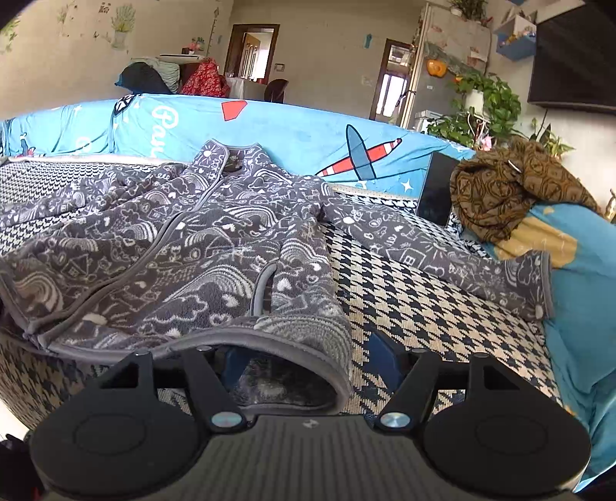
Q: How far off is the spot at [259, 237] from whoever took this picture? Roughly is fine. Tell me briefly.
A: The range from the camera to the spot at [259, 237] is 0.3 meters.
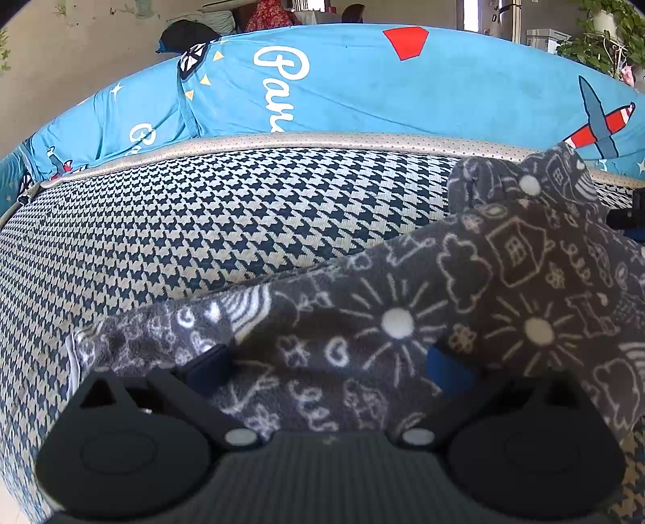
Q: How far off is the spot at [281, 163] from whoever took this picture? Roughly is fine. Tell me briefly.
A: The range from the camera to the spot at [281, 163] is 0.3 meters.
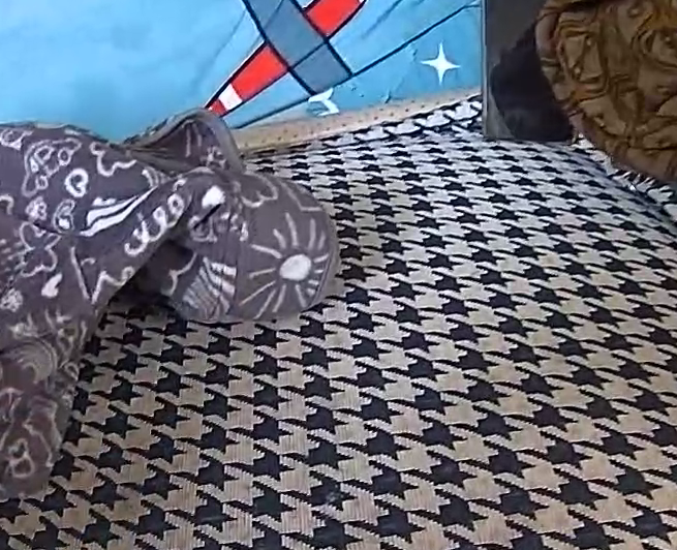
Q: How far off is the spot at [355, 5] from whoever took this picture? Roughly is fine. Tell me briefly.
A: The range from the camera to the spot at [355, 5] is 0.6 meters.
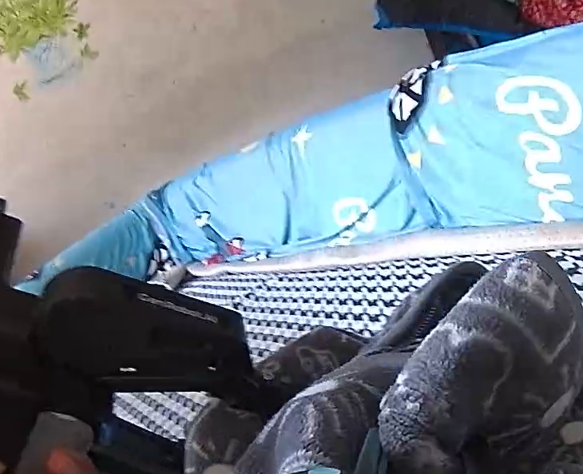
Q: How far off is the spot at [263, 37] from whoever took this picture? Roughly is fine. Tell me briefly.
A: The range from the camera to the spot at [263, 37] is 2.2 meters.
